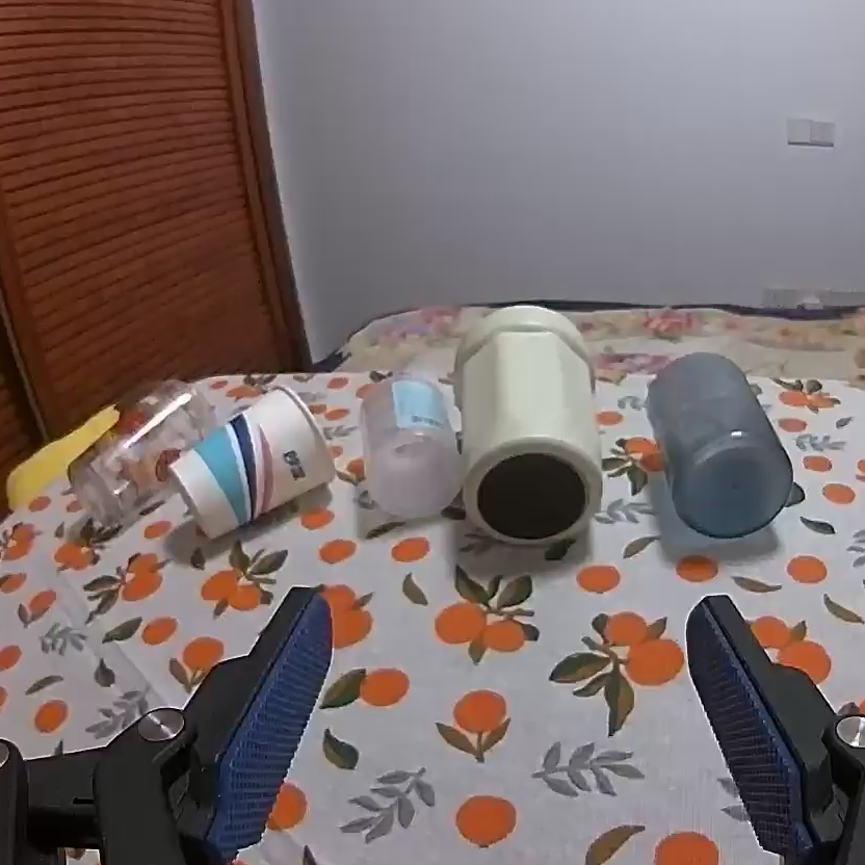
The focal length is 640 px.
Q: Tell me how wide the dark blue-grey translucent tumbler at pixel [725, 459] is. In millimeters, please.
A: approx. 59 mm
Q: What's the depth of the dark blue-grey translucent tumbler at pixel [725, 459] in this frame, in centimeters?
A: approx. 29.4 cm
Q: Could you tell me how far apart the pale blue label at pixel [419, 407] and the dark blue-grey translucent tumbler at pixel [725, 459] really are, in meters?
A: approx. 0.173 m
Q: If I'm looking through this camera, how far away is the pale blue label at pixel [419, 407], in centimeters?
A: approx. 36.6 cm
